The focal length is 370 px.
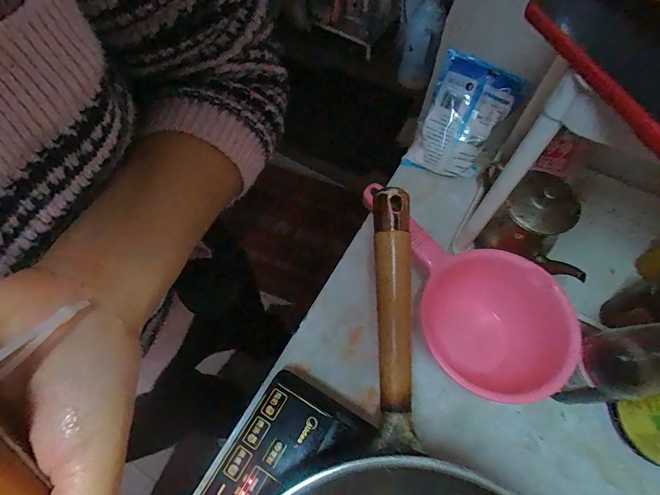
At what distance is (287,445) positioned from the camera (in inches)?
14.58

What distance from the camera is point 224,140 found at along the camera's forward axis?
215mm

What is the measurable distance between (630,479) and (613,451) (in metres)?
0.028

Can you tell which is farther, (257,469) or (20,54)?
(257,469)

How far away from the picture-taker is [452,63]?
1.698 feet

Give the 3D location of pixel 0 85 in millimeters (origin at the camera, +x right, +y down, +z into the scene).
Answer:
(-108, -53, 120)

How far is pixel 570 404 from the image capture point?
434 mm

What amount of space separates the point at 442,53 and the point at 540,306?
1.152ft

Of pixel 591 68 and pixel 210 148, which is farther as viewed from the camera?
pixel 591 68

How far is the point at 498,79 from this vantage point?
1.613 feet

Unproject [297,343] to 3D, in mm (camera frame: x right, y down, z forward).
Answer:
(-41, 121, 463)

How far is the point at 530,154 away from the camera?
323 mm

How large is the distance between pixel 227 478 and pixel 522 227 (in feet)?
1.354

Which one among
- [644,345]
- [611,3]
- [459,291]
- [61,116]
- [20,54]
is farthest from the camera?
[459,291]

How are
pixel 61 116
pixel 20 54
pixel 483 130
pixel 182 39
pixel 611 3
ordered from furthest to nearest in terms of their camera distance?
pixel 483 130 → pixel 611 3 → pixel 182 39 → pixel 61 116 → pixel 20 54

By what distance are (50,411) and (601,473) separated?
525 mm

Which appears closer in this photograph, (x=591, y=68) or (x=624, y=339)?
(x=591, y=68)

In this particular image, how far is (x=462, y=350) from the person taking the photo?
1.521 ft

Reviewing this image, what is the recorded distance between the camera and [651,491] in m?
0.396

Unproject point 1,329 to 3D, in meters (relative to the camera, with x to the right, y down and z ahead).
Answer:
(-0.116, 0.029, 0.129)

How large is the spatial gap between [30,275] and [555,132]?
0.339 m

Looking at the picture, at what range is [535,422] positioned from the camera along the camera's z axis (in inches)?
16.94

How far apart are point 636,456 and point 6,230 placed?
0.592m
